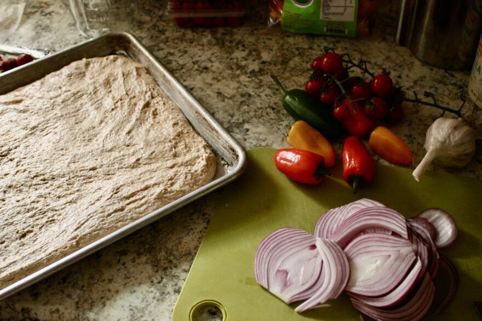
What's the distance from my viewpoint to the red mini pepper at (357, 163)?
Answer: Close to 26.4 inches.
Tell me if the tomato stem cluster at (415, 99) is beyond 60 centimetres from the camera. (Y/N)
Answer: Y
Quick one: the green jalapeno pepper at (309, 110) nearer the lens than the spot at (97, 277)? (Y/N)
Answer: N
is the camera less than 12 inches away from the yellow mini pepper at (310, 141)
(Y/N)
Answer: N
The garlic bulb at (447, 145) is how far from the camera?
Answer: 26.8 inches.
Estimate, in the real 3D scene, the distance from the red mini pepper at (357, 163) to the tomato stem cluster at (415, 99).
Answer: Somewhere around 4.6 inches.
